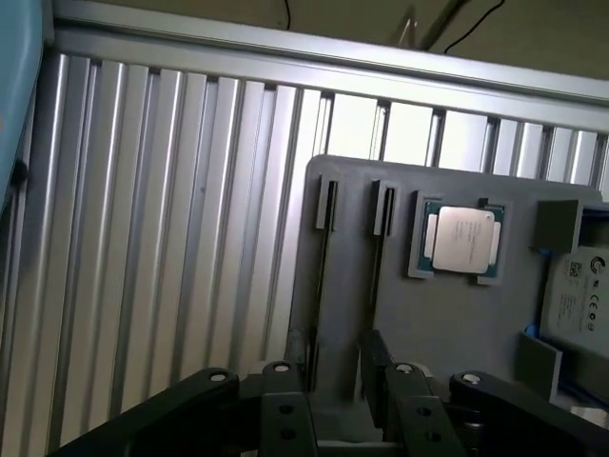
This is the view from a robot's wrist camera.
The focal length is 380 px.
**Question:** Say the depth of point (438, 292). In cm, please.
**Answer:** 25.9

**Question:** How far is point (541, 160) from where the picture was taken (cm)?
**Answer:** 26.7

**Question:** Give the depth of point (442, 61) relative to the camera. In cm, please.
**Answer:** 26.1

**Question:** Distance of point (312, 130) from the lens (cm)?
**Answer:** 26.2

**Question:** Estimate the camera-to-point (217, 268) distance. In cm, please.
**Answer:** 26.4

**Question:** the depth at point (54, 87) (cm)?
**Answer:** 25.4

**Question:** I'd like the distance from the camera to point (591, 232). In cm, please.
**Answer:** 22.3

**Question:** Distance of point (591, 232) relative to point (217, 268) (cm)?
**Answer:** 23.9

